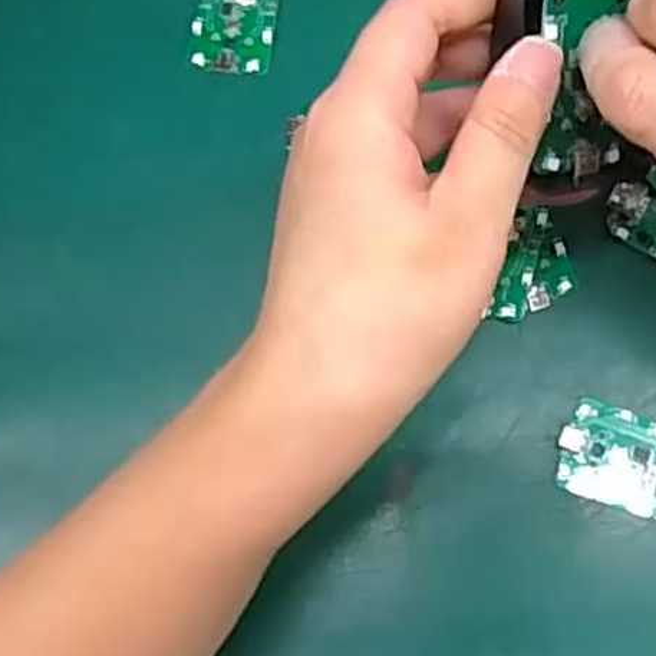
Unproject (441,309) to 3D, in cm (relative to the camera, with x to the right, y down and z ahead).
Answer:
(2.5, -0.4, 19.7)

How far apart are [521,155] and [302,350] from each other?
69 millimetres

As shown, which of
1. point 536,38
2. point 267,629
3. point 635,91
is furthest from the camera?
point 267,629

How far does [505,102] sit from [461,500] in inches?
5.77

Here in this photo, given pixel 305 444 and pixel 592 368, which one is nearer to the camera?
pixel 305 444

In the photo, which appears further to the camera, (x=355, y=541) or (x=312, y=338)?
(x=355, y=541)

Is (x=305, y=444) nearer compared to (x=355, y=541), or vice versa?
(x=305, y=444)

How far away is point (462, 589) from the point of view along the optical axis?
0.303 metres

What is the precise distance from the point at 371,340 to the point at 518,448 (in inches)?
5.09

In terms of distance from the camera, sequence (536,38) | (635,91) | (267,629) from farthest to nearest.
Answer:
(267,629), (536,38), (635,91)

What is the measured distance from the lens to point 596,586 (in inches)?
11.68

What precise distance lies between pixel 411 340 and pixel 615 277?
14.4cm

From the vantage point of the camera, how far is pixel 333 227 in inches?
7.85

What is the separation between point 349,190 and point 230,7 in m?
0.181

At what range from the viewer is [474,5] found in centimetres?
23.0

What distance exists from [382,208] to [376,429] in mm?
49

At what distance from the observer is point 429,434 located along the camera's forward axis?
308 millimetres

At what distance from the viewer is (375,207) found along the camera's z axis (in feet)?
0.645

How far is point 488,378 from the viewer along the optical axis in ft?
1.018

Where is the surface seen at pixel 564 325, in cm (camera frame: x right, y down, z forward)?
(8.3, -0.1, 31.1)

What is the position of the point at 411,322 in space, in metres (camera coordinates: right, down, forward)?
(0.018, -0.001, 0.195)

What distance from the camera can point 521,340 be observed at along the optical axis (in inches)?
12.25

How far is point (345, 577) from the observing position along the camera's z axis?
0.301 metres
